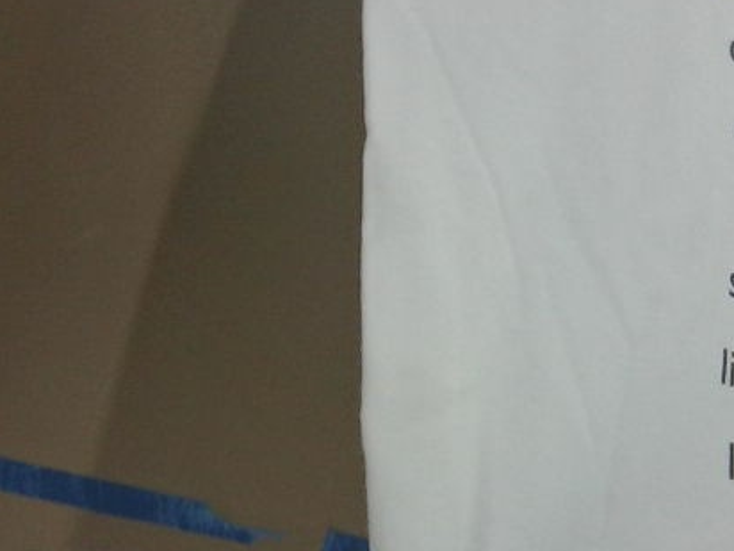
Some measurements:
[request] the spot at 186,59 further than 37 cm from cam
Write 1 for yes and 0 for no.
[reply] 0
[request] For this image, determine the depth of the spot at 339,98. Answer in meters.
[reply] About 0.249 m
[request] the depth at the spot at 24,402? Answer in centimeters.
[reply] About 23.9 cm
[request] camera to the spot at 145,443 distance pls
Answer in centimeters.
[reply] About 24.4 cm
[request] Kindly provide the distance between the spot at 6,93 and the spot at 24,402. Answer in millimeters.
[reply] About 88 mm
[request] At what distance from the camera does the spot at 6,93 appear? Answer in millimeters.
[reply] About 235 mm
